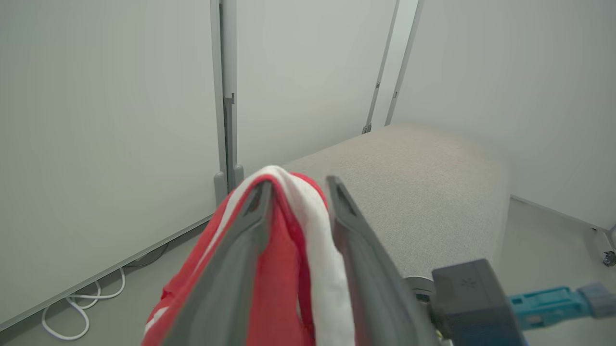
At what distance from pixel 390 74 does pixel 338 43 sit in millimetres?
555

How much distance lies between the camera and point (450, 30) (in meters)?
1.161

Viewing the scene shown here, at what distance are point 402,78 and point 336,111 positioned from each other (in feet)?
1.640

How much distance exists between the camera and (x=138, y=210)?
0.634m

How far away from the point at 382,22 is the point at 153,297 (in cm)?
152.7

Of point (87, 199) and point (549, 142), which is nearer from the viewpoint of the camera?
point (87, 199)

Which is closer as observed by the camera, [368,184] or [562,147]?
[368,184]

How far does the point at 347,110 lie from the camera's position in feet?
4.350

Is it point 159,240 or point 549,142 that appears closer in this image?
point 159,240

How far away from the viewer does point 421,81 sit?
1.328m

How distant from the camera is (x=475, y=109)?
48.00 inches

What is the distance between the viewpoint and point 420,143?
0.902 metres

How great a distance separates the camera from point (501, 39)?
3.470 feet

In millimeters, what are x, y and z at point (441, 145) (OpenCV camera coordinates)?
(526, -85, 919)

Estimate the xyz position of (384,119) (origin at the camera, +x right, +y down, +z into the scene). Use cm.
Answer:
(51.3, -31.4, 156.3)

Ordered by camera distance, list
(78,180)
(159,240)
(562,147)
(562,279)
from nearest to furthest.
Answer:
(78,180) → (159,240) → (562,279) → (562,147)

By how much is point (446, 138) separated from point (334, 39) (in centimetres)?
65.9

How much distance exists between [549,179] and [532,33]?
0.730m

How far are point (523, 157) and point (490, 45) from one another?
0.595 metres

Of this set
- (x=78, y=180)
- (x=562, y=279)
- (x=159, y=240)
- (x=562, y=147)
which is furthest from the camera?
(x=562, y=147)

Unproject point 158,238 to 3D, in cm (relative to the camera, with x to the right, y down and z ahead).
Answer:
(-46.5, 22.4, 71.6)

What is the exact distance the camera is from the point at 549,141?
43.04 inches

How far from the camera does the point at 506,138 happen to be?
118.6 centimetres
